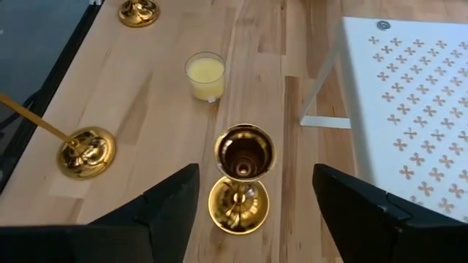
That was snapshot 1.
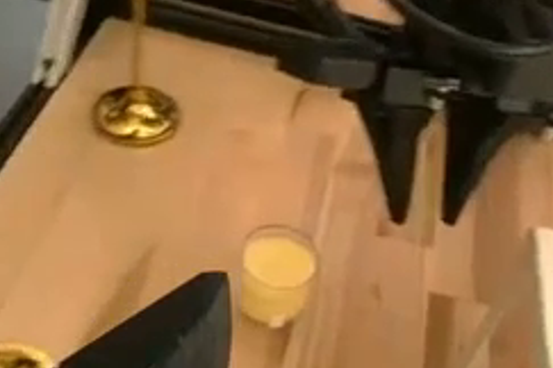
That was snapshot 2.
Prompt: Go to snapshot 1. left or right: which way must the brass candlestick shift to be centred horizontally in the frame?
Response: right

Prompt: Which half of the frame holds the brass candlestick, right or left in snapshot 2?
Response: left

